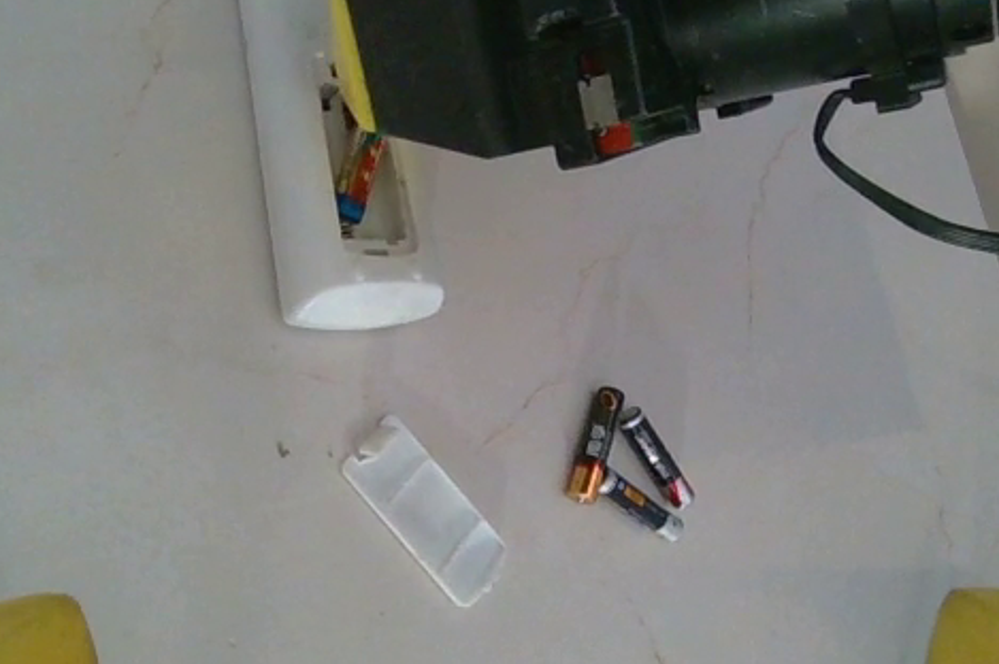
> hey, could you tell me where the white remote control is compared to the gripper's fingertips? i'd like x, y, z in m, with the camera's axes being x right, y forward, z up.
(-0.055, 0.144, 0.107)
